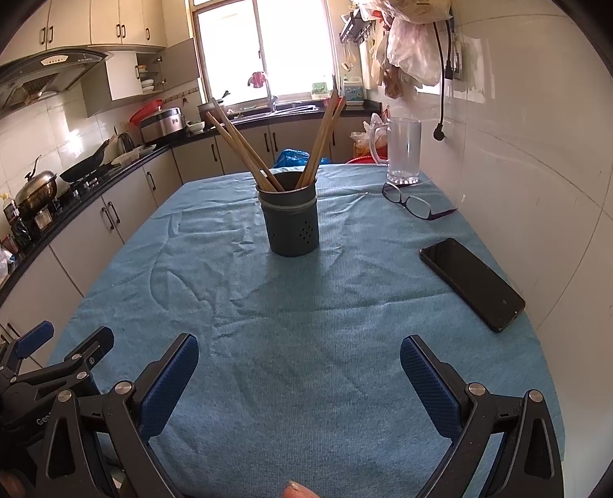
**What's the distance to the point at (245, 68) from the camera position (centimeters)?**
162.5

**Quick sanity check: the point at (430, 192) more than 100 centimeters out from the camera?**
no

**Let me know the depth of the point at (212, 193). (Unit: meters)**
0.586

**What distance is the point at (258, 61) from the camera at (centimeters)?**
158.9

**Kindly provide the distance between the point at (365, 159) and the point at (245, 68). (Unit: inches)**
59.9

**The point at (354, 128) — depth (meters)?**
1.382

